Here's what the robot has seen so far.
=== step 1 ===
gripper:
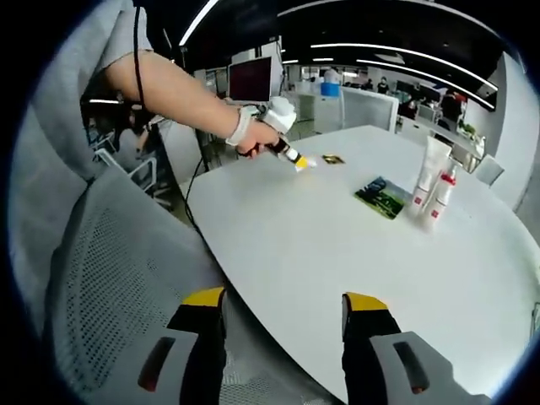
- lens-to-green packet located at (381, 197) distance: 39 cm.
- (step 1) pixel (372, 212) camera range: 35 cm.
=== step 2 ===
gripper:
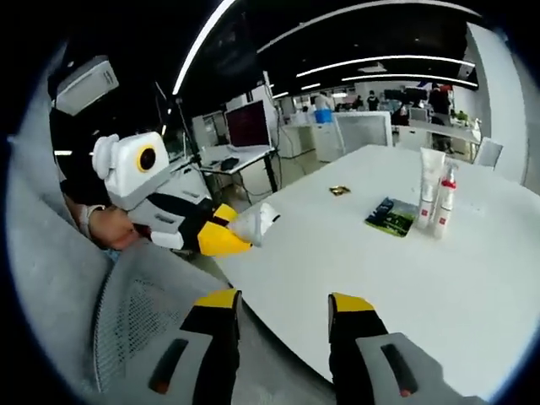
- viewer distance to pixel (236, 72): 55 cm.
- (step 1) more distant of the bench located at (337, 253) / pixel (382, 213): Pixel (382, 213).
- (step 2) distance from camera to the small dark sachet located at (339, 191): 58 cm.
